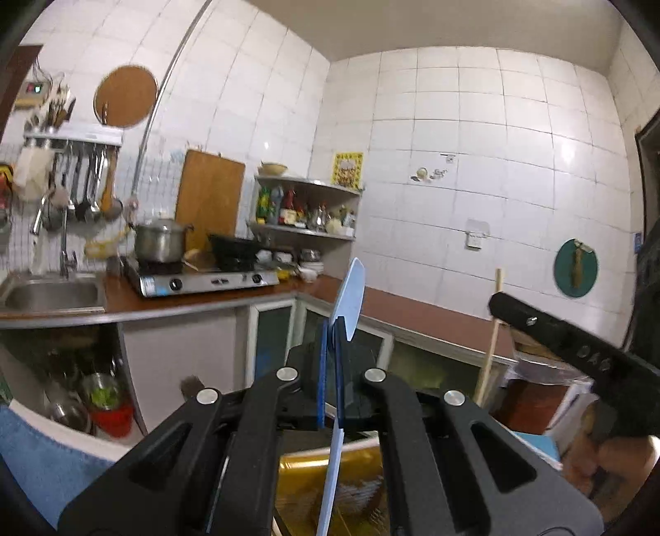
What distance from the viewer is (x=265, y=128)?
1563 millimetres

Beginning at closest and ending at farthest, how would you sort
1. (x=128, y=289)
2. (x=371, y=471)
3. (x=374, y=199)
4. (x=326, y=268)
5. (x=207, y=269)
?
1. (x=371, y=471)
2. (x=128, y=289)
3. (x=207, y=269)
4. (x=374, y=199)
5. (x=326, y=268)

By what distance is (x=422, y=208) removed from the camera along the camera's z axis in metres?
1.51

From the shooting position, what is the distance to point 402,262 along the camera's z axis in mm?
1596

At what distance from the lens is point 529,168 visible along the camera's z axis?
109.8 centimetres

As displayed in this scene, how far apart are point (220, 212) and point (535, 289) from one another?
1928 mm

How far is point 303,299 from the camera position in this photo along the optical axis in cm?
130.8

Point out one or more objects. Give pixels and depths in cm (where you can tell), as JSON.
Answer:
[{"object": "light blue spoon", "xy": [349, 305], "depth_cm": 13.5}, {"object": "pot", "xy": [159, 243], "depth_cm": 84.1}, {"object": "yellow utensil holder", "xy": [305, 487]}, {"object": "sink", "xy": [50, 293]}]

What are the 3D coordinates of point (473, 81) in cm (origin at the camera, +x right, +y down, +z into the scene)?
(99.6, -125.6, 121.7)

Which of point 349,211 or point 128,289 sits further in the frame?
point 349,211

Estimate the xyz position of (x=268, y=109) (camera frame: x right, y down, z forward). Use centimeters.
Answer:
(-43.2, -108.2, 153.2)

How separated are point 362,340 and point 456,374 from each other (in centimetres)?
45.7

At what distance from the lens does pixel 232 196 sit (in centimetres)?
147.6

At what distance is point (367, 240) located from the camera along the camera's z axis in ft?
5.69

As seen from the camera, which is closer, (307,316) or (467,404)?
(467,404)

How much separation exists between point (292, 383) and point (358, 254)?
172.0cm

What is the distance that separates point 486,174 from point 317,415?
1640 millimetres

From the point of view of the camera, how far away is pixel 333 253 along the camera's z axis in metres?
1.89
